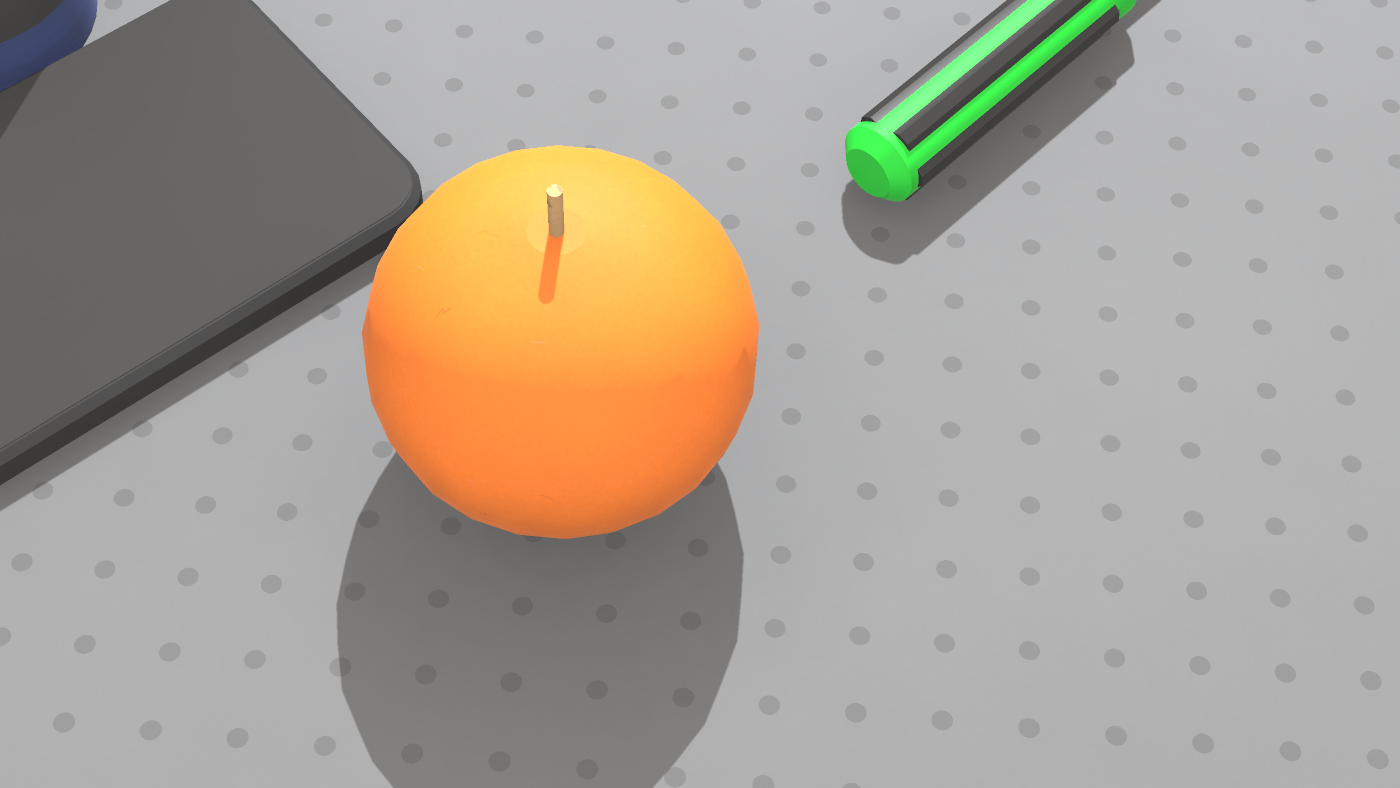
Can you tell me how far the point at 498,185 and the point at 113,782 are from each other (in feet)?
0.380

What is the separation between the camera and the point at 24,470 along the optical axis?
39.7cm

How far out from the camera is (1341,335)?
0.420 meters

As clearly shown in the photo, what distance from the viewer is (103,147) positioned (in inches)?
16.82

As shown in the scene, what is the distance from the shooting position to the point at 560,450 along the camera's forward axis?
1.145 feet

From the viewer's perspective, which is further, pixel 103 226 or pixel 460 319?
pixel 103 226

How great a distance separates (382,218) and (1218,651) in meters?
0.171

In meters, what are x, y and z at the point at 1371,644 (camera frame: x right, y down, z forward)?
(0.115, 0.043, 0.384)

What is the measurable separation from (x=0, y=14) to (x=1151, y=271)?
8.88 inches

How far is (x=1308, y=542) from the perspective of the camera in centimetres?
39.5

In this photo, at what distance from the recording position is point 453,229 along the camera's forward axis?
0.356 meters

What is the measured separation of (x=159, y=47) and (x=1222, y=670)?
9.27 inches

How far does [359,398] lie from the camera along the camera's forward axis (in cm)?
40.7

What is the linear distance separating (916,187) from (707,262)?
80 millimetres

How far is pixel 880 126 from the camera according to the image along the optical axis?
0.423 m

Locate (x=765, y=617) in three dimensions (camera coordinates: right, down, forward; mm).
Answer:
(11, 38, 384)

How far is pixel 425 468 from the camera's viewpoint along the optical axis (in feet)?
1.190

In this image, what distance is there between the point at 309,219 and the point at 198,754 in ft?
0.347

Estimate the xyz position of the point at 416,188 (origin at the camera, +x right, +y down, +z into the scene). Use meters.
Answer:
(-0.054, -0.039, 0.425)

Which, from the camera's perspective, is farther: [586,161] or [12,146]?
[12,146]
